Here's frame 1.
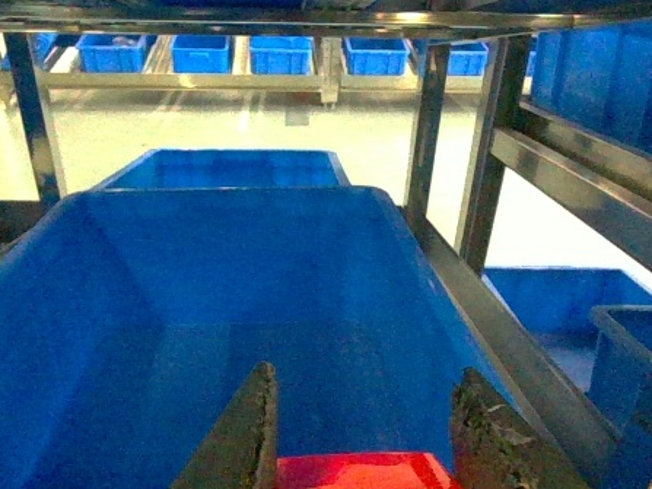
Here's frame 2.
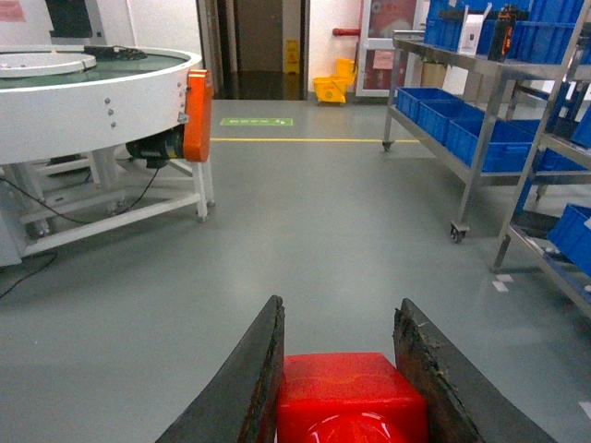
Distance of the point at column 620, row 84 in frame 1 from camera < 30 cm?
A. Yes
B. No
B. No
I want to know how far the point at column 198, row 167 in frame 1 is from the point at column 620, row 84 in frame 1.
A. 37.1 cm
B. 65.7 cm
B. 65.7 cm
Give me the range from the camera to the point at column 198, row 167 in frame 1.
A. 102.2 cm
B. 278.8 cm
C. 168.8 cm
A. 102.2 cm
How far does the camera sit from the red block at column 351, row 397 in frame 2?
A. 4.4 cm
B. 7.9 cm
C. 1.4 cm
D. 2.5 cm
B. 7.9 cm
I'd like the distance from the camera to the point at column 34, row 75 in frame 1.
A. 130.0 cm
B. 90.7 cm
B. 90.7 cm
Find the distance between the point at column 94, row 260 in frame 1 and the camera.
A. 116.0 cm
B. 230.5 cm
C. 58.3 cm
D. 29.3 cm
C. 58.3 cm
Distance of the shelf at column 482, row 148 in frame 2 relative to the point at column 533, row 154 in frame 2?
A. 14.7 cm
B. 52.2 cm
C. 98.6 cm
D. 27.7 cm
D. 27.7 cm
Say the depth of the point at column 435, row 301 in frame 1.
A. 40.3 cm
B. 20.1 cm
A. 40.3 cm
